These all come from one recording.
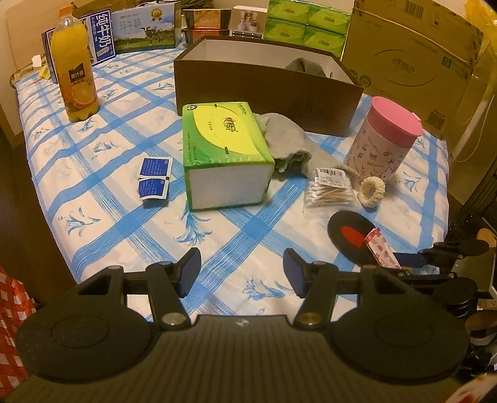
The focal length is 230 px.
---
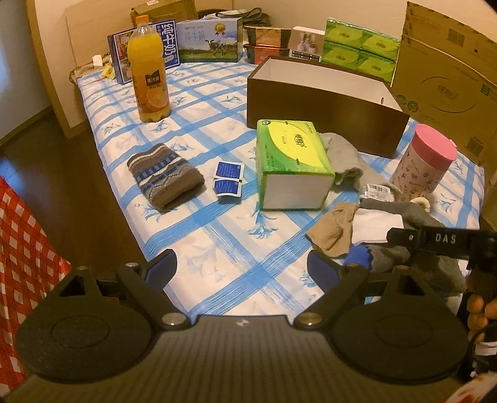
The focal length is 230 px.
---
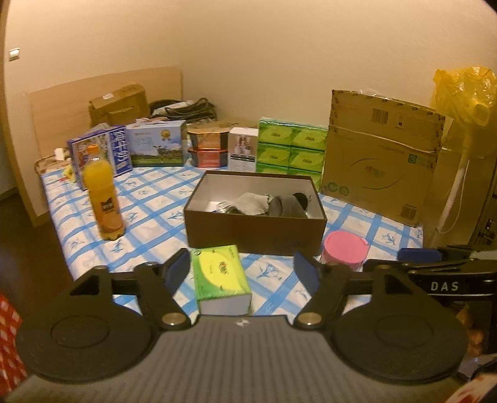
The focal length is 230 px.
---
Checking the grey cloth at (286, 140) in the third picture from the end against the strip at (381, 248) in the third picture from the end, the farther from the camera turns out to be the grey cloth.
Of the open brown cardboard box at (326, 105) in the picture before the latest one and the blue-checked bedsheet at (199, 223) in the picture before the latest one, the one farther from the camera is the open brown cardboard box.
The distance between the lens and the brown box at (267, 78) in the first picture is 35.3 centimeters.
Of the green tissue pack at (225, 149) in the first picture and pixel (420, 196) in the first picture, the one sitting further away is pixel (420, 196) in the first picture.
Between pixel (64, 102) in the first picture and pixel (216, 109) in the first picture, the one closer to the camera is pixel (216, 109) in the first picture.
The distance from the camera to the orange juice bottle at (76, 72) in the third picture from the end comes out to 33.8 centimeters.
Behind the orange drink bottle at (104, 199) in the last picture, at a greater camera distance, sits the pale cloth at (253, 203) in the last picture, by 12.3 centimeters.
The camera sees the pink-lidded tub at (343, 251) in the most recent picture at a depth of 39.8 centimeters.
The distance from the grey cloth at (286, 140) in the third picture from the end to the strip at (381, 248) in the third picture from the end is 20.5 centimeters.
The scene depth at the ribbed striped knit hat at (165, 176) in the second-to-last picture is 36.1 centimeters.
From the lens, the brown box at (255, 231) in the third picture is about 54.3 centimeters away.
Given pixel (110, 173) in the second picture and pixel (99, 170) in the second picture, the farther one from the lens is pixel (99, 170) in the second picture.
